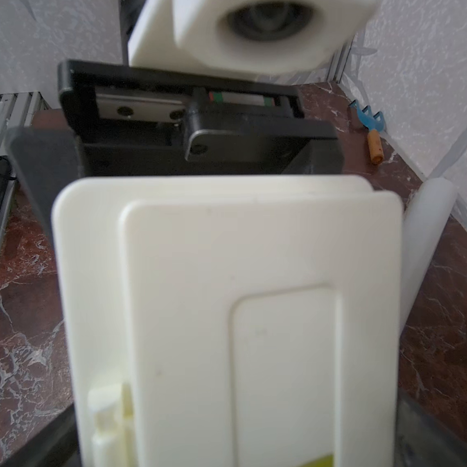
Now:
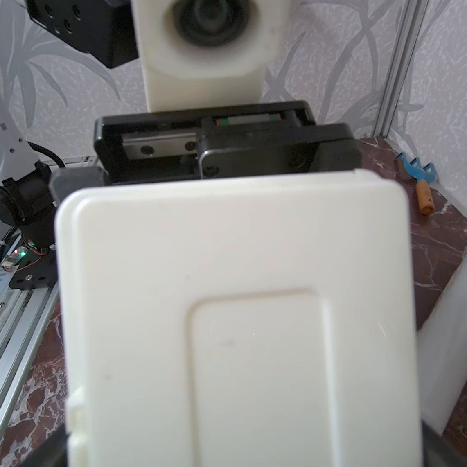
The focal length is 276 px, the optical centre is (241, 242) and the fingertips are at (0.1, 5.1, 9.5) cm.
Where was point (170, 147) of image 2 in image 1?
[152, 112]
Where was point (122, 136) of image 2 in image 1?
[94, 89]
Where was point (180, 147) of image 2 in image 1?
[164, 114]
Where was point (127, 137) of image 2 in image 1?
[101, 91]
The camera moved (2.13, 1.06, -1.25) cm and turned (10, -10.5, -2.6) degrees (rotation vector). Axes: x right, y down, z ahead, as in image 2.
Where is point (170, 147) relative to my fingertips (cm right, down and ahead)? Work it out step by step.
Match in image 1: (152, 112)
Lens distortion: small
With the camera's turn undone = (152, 112) rotated by (-10, 10.5, 2.6) degrees = (213, 168)
Disparity in x = 213 − 170 = 43 px
Pixels from centre = 213 − 241 = -28 px
Depth = (focal length × move right − pixels from centre × move ahead) / disparity = (276 × 2.13 − (-28) × (-1.25)) / 43 = (587.88 − 35) / 43 = 552.88 / 43 = 12.9 cm
Right of the camera ≈ -3.3 cm
Down from the camera ≈ -4.2 cm
From the fingertips = (right, down, depth) − fingertips = (-3.3, -4.2, 12.9) − (0.1, 5.1, 9.5) = (-3.4, -9.3, 3.4) cm
Would closing now pinch that exact spot? no
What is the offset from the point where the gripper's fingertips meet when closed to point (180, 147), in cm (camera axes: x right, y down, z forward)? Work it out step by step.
Match in image 1: (164, 114)
Lens distortion: small
With the camera's turn undone = (164, 114) rotated by (-10, 10.5, 2.6) degrees = (224, 170)
Disparity in x = 224 − 180 = 44 px
Pixels from centre = 224 − 241 = -17 px
Depth = (focal length × move right − pixels from centre × move ahead) / disparity = (276 × 2.13 − (-17) × (-1.25)) / 44 = (587.88 − 21.25) / 44 = 566.63 / 44 = 12.9 cm
Right of the camera ≈ -2.8 cm
Down from the camera ≈ -4.1 cm
From the fingertips = (right, down, depth) − fingertips = (-2.8, -4.1, 12.9) − (0.1, 5.1, 9.5) = (-2.9, -9.2, 3.4) cm
Would closing now pinch that exact spot? no
